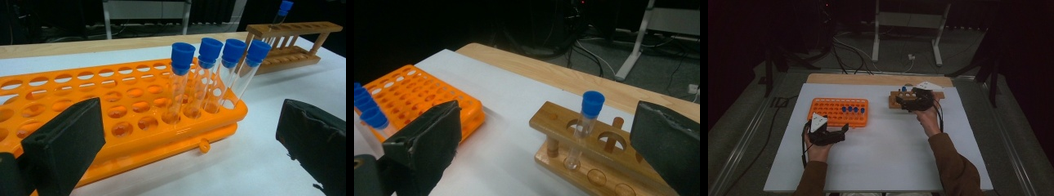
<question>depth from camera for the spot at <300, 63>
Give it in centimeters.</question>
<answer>~38.2 cm</answer>
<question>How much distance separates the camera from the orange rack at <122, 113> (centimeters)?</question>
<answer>~17.0 cm</answer>
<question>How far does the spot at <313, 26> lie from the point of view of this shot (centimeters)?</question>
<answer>~33.9 cm</answer>
